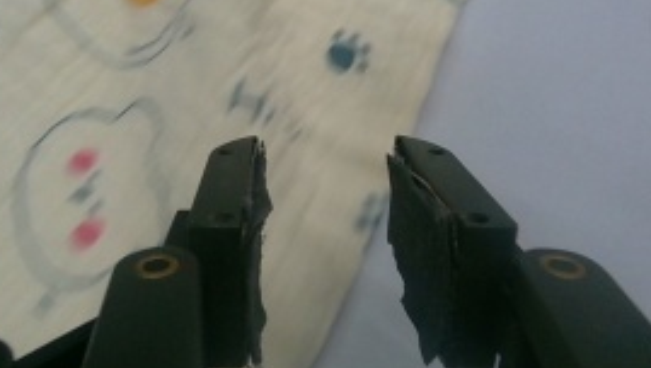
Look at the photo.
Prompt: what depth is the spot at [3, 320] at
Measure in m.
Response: approximately 0.134 m

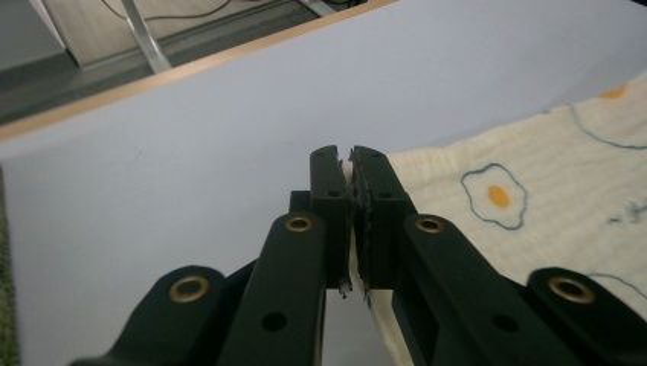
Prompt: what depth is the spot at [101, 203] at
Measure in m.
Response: approximately 0.172 m

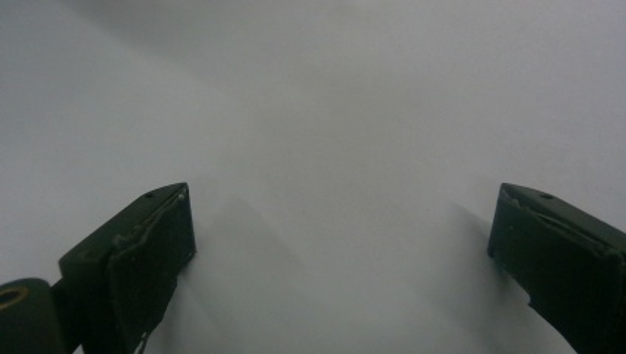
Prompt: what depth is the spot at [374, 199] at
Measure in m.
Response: approximately 0.110 m

